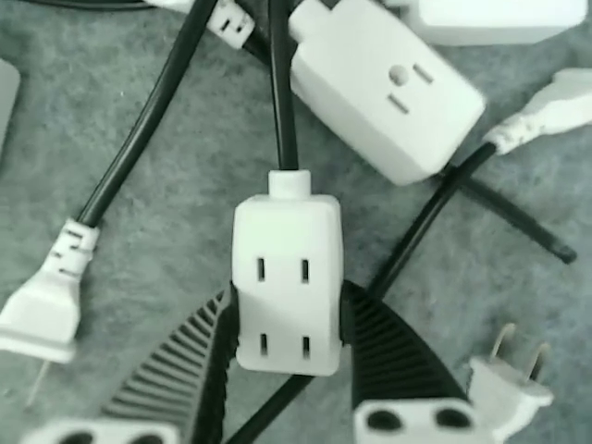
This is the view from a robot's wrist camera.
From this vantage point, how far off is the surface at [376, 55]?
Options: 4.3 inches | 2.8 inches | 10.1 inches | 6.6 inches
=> 4.3 inches
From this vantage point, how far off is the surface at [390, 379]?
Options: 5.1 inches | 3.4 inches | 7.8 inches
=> 3.4 inches
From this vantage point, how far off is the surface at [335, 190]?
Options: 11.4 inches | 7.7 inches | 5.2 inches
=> 5.2 inches
